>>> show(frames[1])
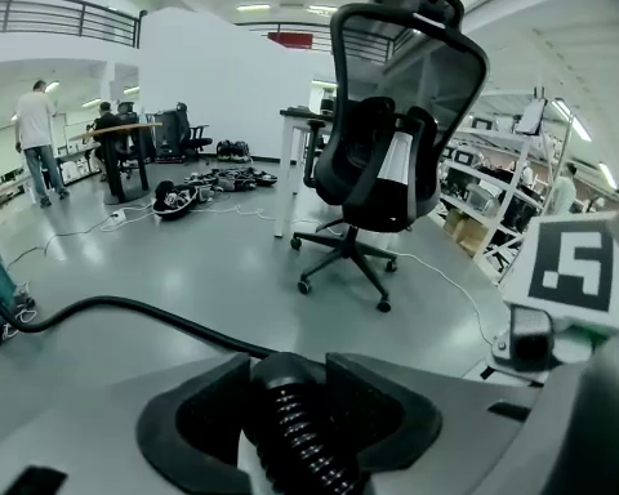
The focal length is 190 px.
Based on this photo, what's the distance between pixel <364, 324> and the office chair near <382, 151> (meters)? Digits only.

0.68

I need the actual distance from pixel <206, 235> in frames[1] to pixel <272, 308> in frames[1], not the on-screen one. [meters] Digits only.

0.75

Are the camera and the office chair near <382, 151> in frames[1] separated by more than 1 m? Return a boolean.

false

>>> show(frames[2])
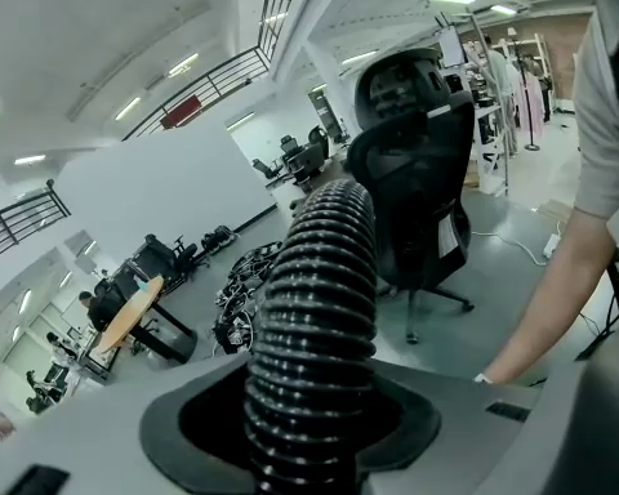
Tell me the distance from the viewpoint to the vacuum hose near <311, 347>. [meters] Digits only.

0.08

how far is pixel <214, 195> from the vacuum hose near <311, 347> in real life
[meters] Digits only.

4.20

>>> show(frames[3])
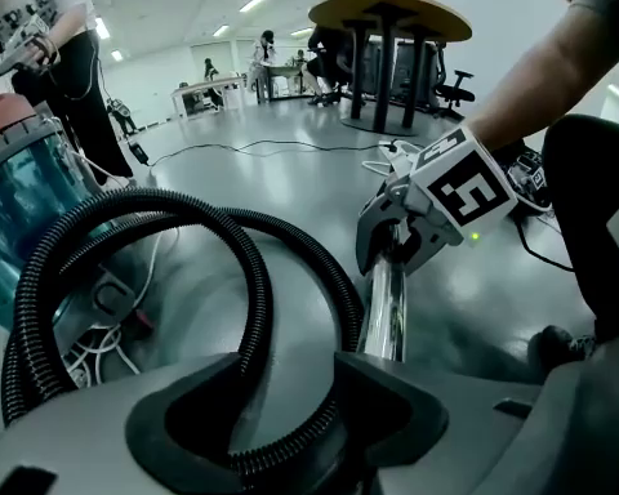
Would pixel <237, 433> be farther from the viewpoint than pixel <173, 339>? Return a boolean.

false

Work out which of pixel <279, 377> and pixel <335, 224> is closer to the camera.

pixel <279, 377>

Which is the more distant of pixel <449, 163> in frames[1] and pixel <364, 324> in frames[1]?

pixel <449, 163> in frames[1]

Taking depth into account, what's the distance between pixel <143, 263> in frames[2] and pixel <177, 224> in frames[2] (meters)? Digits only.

1.05

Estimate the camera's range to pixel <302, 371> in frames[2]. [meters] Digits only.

0.08

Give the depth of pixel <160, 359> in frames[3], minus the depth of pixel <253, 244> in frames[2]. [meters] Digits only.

-2.96

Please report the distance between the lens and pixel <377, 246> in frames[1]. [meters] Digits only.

1.34

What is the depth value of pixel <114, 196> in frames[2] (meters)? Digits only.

2.80

